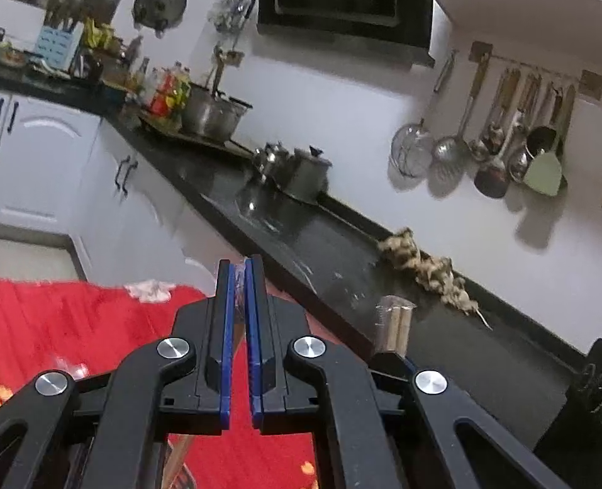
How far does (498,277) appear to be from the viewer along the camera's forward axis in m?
0.957

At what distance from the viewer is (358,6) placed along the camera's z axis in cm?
112.4

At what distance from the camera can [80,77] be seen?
5.200 ft

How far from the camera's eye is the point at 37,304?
470mm

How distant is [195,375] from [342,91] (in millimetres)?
1382

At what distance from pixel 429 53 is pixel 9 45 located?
1.804m

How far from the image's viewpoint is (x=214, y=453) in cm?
42.0

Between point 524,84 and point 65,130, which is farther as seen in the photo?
point 65,130

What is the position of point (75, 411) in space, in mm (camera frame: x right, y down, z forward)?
(-41, 34, 60)

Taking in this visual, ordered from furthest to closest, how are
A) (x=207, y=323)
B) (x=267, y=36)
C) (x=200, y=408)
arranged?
1. (x=267, y=36)
2. (x=207, y=323)
3. (x=200, y=408)

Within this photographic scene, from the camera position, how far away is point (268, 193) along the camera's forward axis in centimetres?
115.0

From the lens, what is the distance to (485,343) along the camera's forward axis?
0.729m

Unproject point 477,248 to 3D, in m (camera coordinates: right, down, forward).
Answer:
(0.492, 0.026, 1.001)

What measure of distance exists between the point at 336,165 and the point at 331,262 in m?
0.616

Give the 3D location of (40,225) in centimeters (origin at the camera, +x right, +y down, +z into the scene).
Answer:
(-114.4, -4.8, 144.4)

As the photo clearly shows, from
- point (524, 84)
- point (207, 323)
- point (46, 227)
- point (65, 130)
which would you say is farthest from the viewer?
point (46, 227)

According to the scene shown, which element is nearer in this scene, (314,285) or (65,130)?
(314,285)

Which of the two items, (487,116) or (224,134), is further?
(224,134)

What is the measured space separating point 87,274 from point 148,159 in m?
0.624

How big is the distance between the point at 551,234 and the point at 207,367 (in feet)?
3.389

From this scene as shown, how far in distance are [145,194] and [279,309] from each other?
1085 millimetres

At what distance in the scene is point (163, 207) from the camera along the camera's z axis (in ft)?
3.262

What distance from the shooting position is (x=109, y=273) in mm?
1215
